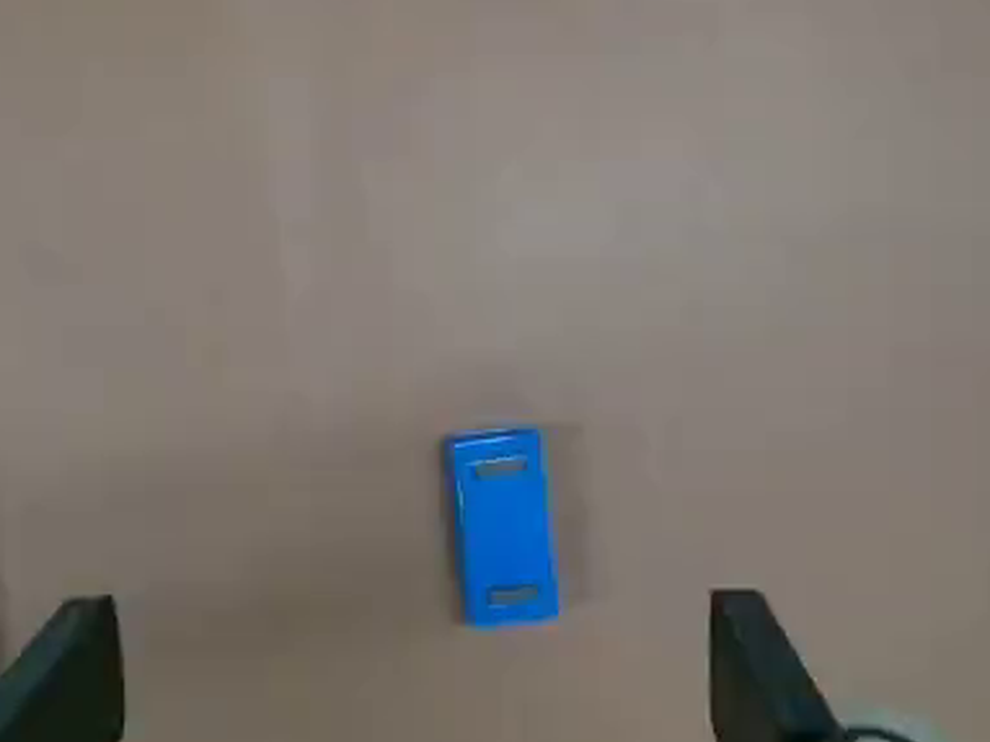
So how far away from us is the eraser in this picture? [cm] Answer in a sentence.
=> The eraser sits about 56.8 cm away.
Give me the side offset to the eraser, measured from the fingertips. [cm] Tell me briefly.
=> For the eraser: 1.9 cm to the right.
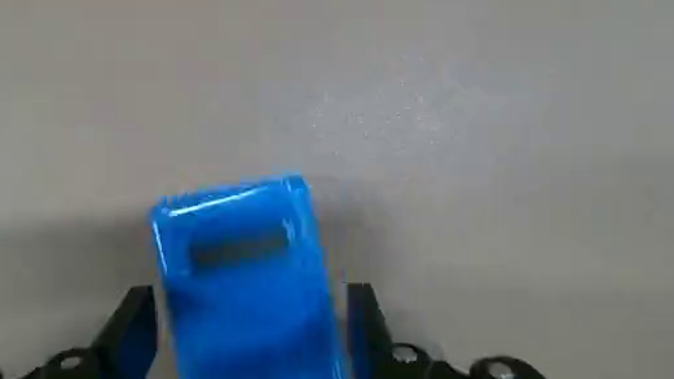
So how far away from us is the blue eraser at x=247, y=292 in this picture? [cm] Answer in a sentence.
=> The blue eraser at x=247, y=292 sits about 15.1 cm away.
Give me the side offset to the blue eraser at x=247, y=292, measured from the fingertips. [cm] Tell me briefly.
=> For the blue eraser at x=247, y=292: 0.2 cm to the left.
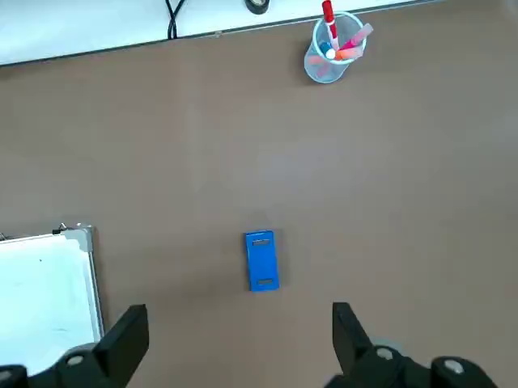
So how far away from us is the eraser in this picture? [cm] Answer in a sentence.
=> The eraser sits about 57.1 cm away.
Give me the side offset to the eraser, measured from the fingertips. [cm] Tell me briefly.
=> For the eraser: 1.0 cm to the right.
